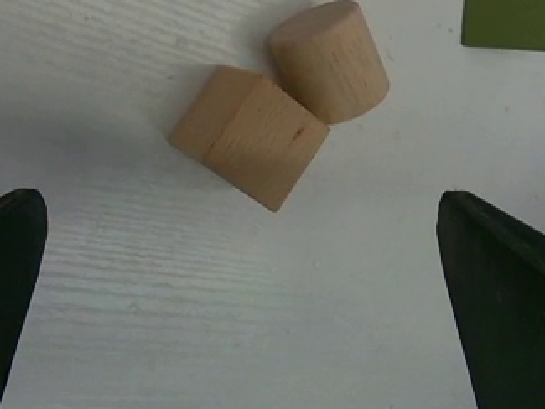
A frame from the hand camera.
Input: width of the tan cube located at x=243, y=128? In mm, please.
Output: Just about 38 mm.
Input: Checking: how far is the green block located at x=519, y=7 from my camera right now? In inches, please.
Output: Depth: 9.2 in.
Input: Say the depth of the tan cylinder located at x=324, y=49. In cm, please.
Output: 18.8 cm.
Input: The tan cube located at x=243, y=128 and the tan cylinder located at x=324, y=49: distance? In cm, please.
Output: 3.4 cm or so.
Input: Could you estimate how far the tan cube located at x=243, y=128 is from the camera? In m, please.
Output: The tan cube located at x=243, y=128 sits about 0.178 m away.
